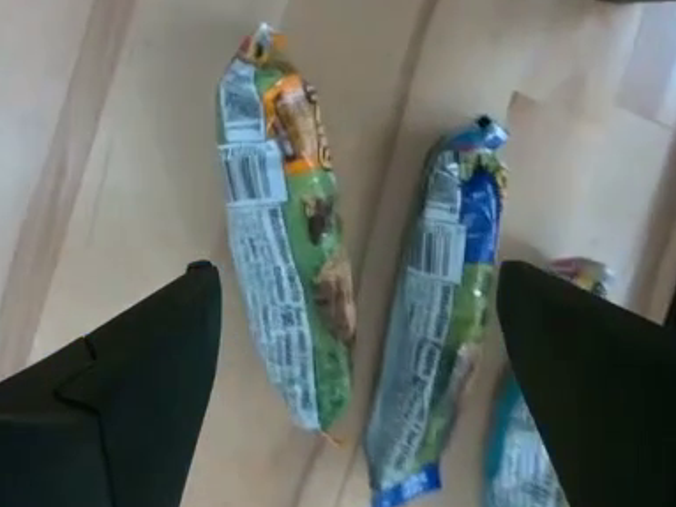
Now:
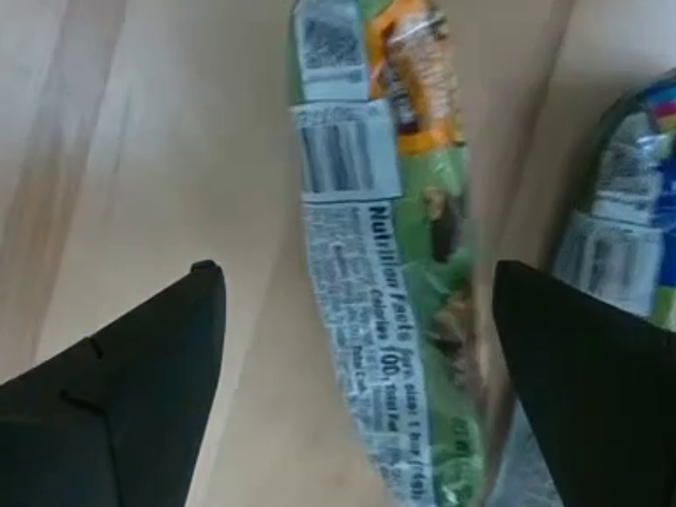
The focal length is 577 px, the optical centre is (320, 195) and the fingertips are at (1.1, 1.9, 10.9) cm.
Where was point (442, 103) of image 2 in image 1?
[313, 142]
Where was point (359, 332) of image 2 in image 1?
[266, 297]
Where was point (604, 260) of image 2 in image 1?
[433, 246]
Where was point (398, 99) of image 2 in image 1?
[283, 140]
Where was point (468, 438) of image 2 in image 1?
[339, 364]
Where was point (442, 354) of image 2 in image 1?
[319, 308]
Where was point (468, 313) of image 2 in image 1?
[334, 279]
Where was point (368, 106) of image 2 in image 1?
[265, 145]
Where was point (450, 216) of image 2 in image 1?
[320, 214]
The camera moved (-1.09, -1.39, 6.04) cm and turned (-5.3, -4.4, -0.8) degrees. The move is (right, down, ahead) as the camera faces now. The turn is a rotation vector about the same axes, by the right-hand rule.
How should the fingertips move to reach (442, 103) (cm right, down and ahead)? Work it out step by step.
Match in image 1: (313, 142)
Lens distortion: small
Without the rotation = (313, 142) rotated by (5.3, 4.4, 0.8) degrees = (359, 88)
Parallax in x = 359 - 442 = -83 px
Pixels from centre = 359 - 320 = 39 px
Depth = (focal length × move right - pixels from centre × move ahead) / parallax = (577 × (-1.09) - 39 × 6.04) / (-83) = (-628.93 - 235.56) / (-83) = -864.49 / (-83) = 10.4 cm
Right of the camera = (x - centre x) × depth / focal length = (442 - 320) × 10.4 / 577 = 2.2 cm
Down from the camera = (y - centre y) × depth / focal length = (103 - 195) × 10.4 / 577 = -1.7 cm
From the fingertips = (right, down, depth) - fingertips = (2.2, -1.7, 10.4) - (1.1, 1.9, 10.9) = (1.1, -3.6, -0.5) cm
Would the fingertips close on that exact spot? no
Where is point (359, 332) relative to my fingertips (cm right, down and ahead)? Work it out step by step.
Match in image 1: (266, 297)
Lens distortion: small
Without the rotation = (266, 297) rotated by (5.3, 4.4, 0.8) degrees = (310, 242)
Parallax in y = 242 - 332 = -90 px
Pixels from centre = 242 - 195 = 47 px
Depth = (focal length × move down - pixels from centre × move ahead) / parallax = (577 × (-1.39) - 47 × 6.04) / (-90) = (-802.03 - 283.88) / (-90) = -1085.91 / (-90) = 12.1 cm
Right of the camera = (x - centre x) × depth / focal length = (359 - 320) × 12.1 / 577 = 0.8 cm
Down from the camera = (y - centre y) × depth / focal length = (332 - 195) × 12.1 / 577 = 2.9 cm
From the fingertips = (right, down, depth) - fingertips = (0.8, 2.9, 12.1) - (1.1, 1.9, 10.9) = (-0.3, 1.0, 1.2) cm
Would the fingertips close on that exact spot? maybe
